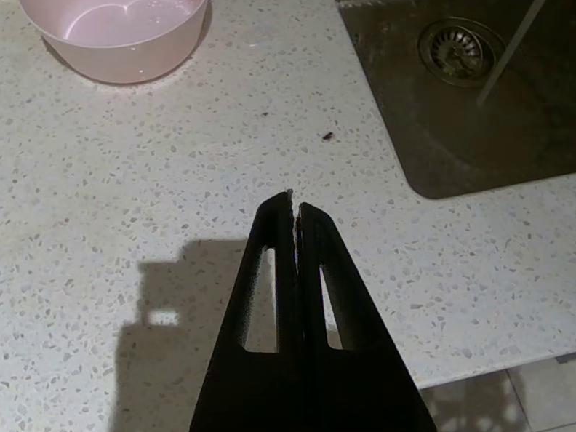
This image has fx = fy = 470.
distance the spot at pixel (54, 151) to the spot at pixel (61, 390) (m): 0.145
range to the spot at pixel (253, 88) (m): 0.318
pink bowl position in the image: (116, 17)
